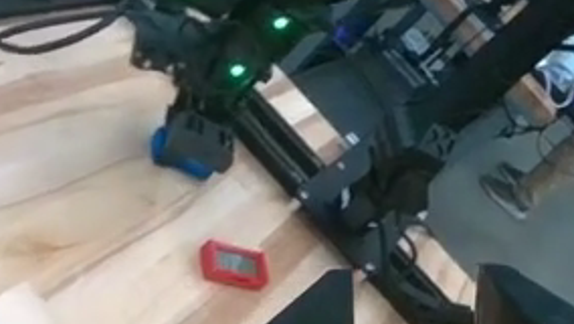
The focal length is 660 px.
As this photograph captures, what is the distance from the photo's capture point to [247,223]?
68.4 centimetres

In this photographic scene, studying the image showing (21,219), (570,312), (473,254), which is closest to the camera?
(570,312)

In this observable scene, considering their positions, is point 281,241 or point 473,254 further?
point 473,254

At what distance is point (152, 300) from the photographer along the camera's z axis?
1.794 feet

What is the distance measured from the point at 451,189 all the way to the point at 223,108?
2.501 meters

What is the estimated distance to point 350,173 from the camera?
2.604ft

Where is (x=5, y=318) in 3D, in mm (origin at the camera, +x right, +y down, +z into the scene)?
(-189, 107, 463)

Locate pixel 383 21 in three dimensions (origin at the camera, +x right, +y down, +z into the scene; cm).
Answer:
(43.8, -63.0, 293.0)

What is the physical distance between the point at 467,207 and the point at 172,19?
256.6cm

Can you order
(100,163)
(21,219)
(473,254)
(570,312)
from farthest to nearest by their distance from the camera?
1. (473,254)
2. (100,163)
3. (21,219)
4. (570,312)

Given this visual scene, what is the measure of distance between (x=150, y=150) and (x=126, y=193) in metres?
0.068

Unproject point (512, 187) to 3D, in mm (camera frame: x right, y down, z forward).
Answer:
(1188, 133, 3328)

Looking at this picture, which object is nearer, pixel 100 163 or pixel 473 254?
pixel 100 163

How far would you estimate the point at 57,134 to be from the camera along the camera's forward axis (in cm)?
60.3

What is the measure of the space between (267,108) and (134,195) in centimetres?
25.0

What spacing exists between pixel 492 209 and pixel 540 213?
524 mm

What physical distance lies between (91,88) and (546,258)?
293.1 centimetres

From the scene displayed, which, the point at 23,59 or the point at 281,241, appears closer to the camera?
the point at 23,59

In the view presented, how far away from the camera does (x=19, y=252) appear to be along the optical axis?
0.503 meters

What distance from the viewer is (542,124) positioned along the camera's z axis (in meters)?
1.852

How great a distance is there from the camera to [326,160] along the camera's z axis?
2.771 feet

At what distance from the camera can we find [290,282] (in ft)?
2.179

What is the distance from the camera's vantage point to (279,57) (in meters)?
0.573
